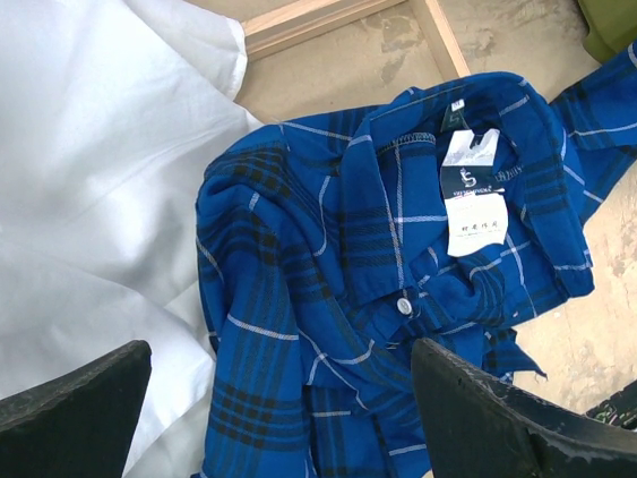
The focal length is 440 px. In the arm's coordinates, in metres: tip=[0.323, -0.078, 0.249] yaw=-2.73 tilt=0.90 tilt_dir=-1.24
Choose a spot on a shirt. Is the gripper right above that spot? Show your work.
Shirt: pixel (51, 204)
Going straight down, the gripper lands at: (266, 328)
Error right in the image ≈ -0.131 m
Error up in the image ≈ 0.075 m
Image right, in the arm's axes = (cos(yaw), sin(yaw)) = (cos(-2.73), sin(-2.73)) = (-0.916, -0.400)
Image up, in the arm's axes = (-sin(yaw), cos(yaw)) = (0.400, -0.916)
Move = error right · image right + error up · image up = -0.131 · (-0.916, -0.400) + 0.075 · (0.400, -0.916) = (0.150, -0.016) m
New position = tip + move = (0.323, -0.078) + (0.150, -0.016) = (0.473, -0.094) m
Length of the move = √(0.150² + (-0.016)²) = 0.151 m
Lined up (within 0.02 m)? 0.151 ≥ 0.02, so no
